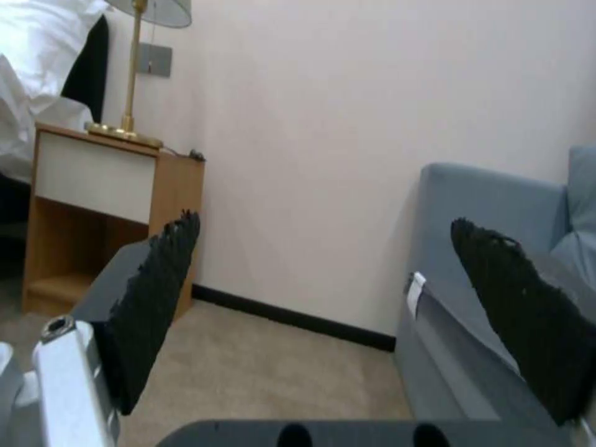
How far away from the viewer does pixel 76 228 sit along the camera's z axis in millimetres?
1081

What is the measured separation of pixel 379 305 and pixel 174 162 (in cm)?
86.6

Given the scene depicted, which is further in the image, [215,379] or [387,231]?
[387,231]

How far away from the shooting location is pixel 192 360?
90.9cm

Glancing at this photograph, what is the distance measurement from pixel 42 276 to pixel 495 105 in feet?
5.443

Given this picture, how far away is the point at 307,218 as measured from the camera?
1.240 m

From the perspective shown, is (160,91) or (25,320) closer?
(25,320)

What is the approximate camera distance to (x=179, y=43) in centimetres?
126.7

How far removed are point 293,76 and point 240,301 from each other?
28.76 inches

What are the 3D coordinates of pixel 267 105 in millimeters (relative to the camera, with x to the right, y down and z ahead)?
(-130, -365, 1240)

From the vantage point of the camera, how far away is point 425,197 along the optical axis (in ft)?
3.542

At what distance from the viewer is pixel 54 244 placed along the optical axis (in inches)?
39.51

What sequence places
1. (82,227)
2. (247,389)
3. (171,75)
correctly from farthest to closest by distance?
(171,75), (82,227), (247,389)

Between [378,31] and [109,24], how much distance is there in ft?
3.702

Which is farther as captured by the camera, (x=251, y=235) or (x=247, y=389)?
(x=251, y=235)

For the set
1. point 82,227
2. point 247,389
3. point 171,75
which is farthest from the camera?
point 171,75

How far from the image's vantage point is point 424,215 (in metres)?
1.071

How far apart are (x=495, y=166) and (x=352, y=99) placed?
57.9 centimetres

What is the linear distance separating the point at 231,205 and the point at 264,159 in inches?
7.85

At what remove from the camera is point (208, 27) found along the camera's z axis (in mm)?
1252

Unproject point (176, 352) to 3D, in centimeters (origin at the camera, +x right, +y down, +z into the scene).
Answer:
(-37.7, 29.8, 93.1)

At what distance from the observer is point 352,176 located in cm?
121.6

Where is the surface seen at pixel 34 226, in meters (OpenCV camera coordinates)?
(-0.814, 0.005, 0.926)
